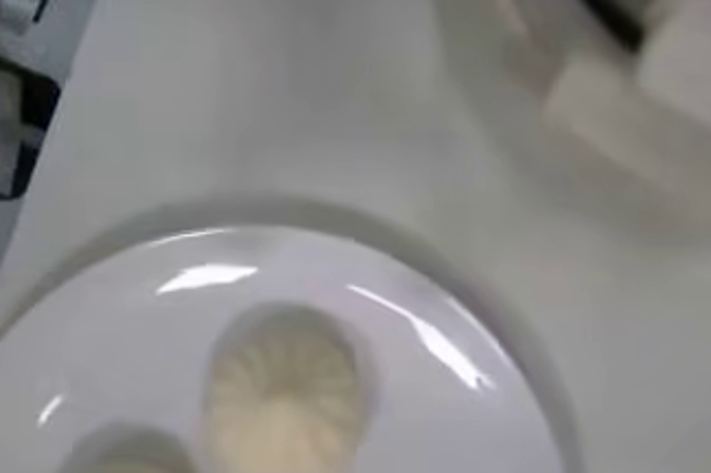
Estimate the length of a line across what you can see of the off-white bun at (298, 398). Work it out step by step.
Real size ≈ 7.9 cm
Edges: (208, 398), (364, 398)
Size in pixels = 364 - 208 = 156 px
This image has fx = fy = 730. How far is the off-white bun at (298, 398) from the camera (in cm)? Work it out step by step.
Distance = focal length * real size / size in pixels = 730 * 7.9 / 156 = 37.0 cm
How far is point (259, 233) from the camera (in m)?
0.361
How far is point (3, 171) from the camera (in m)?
0.893
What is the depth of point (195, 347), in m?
0.367
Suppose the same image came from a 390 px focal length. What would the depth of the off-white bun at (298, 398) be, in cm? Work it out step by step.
Distance = focal length * real size / size in pixels = 390 * 7.9 / 156 = 19.8 cm
